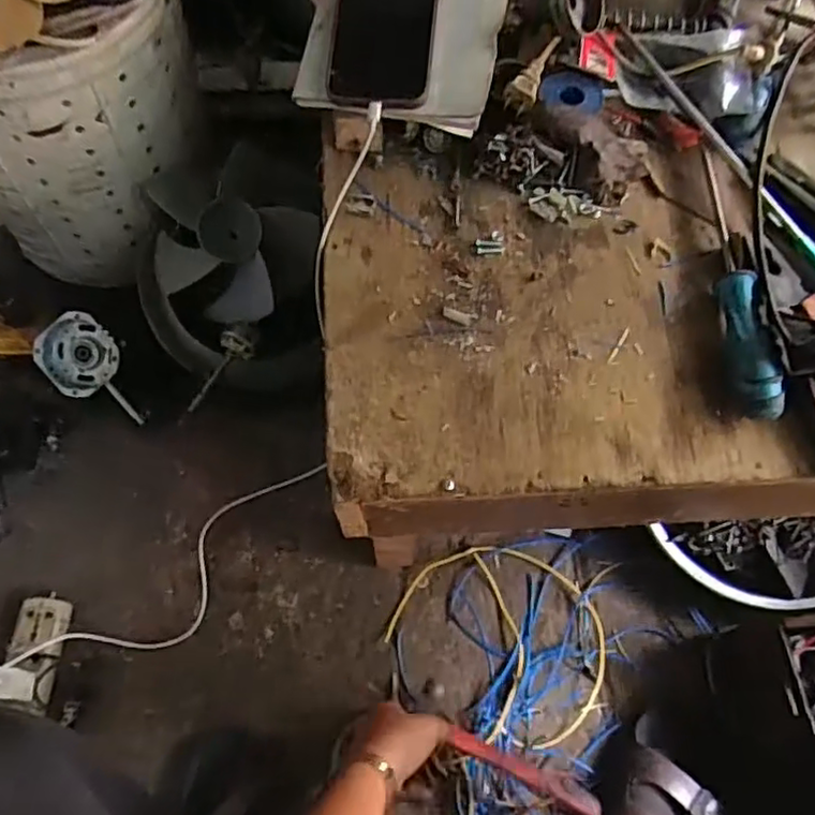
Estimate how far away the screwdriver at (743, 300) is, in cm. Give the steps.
Edges: (702, 150), (776, 419)
Physical size across the view ≈ 20.4 cm
Size in the image = √((776 - 702)² + (419 - 150)²) = 279 px
Focal length ≈ 680 px
Depth = focal length × physical size / size in the image = 680 × 20.4 / 279 = 49.7 cm
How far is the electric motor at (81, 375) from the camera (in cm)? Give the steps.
Edges: (54, 319), (143, 424)
Physical size across the view ≈ 15.4 cm
Size in the image = √((143 - 54)² + (424 - 319)²) = 138 px
Depth = focal length × physical size / size in the image = 680 × 15.4 / 138 = 75.9 cm
